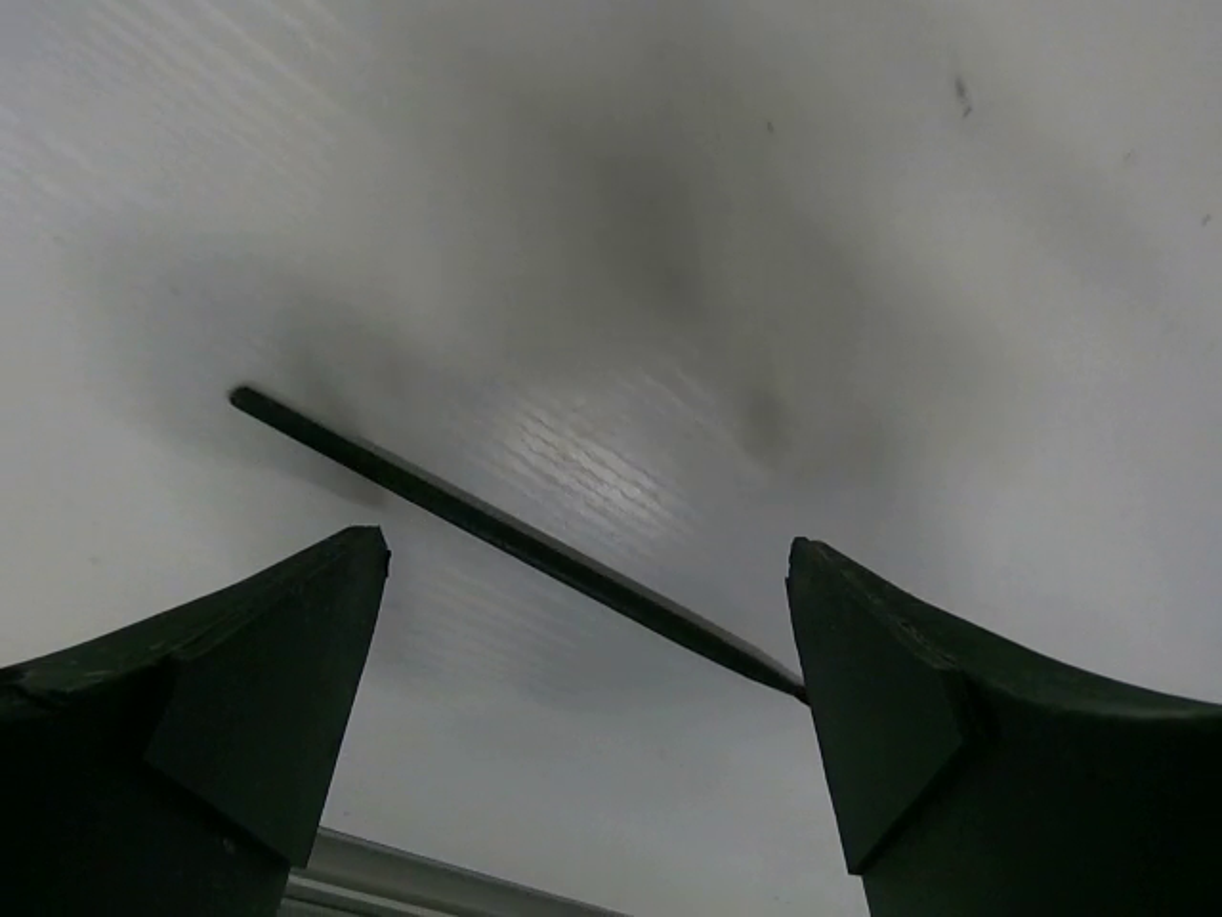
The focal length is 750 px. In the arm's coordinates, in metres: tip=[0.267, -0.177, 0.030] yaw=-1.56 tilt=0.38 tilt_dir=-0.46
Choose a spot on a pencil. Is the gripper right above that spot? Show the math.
Pencil: pixel (518, 545)
Going straight down, the gripper lands at: (568, 496)
Gap right in the picture ≈ -0.012 m
Gap up in the picture ≈ -0.012 m
Picture right, in the arm's axes = (cos(yaw), sin(yaw)) = (cos(-1.56), sin(-1.56)) = (0.011, -1.000)
Picture up, in the arm's axes = (-sin(yaw), cos(yaw)) = (1.000, 0.011)
Move = gap right × picture right + gap up × picture up = -0.012 × (0.011, -1.000) + (-0.012) × (1.000, 0.011) = (-0.012, 0.012) m
Target = tip + move = (0.267, -0.177) + (-0.012, 0.012) = (0.255, -0.165) m
Length of the move = √((-0.012)² + 0.012²) = 0.017 m
Lined up (within 0.02 m)? 0.017 < 0.02, so yes
